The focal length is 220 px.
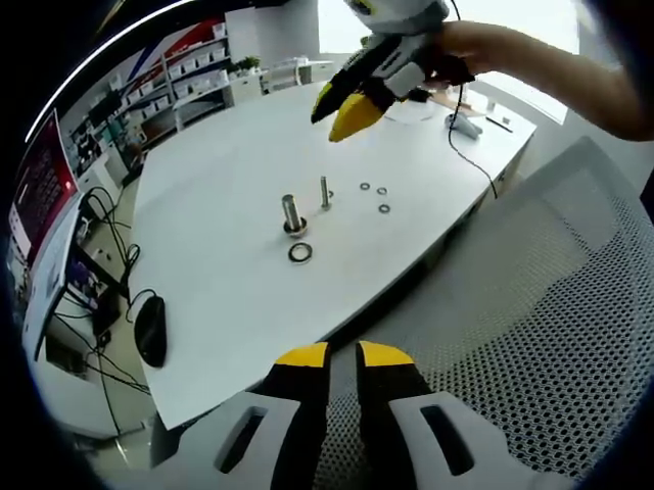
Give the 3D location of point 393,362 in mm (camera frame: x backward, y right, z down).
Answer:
(-80, 23, 48)

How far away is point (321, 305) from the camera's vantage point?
25.8 cm

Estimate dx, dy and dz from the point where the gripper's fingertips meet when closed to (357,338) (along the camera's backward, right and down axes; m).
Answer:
(-0.121, 0.024, 0.059)

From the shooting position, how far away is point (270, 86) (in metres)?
2.284

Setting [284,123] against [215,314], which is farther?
[284,123]

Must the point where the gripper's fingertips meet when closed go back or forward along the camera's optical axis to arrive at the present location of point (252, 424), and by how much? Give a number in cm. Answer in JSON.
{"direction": "back", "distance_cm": 7.8}

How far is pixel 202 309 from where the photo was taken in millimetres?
252

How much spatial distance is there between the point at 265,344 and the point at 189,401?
5.71 inches

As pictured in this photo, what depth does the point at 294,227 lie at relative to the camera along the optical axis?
0.306m

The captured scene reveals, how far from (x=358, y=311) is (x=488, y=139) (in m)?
0.765

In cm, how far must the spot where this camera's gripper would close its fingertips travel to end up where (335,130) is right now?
15.0

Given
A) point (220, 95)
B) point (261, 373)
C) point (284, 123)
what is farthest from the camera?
point (220, 95)

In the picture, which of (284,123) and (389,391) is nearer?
(389,391)

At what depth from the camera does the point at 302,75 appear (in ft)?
7.845

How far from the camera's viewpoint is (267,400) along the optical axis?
0.180 ft

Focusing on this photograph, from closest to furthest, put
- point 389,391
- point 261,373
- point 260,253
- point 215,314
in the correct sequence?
1. point 389,391
2. point 261,373
3. point 215,314
4. point 260,253

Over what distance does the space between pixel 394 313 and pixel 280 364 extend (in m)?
0.194

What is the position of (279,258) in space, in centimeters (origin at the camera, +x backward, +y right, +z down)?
(-29.9, -8.6, 1.5)

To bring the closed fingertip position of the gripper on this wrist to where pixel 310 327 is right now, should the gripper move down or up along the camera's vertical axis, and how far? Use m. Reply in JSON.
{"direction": "down", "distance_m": 0.043}

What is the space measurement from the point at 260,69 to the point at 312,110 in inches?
106.75

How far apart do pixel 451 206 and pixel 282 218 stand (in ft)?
0.982

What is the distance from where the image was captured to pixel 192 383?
190mm

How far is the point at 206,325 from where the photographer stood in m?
0.239

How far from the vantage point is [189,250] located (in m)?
0.314

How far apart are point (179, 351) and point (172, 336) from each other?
0.028 meters

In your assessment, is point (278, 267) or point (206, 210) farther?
point (206, 210)

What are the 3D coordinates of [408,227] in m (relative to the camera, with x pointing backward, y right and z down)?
(-0.327, 0.107, -0.033)
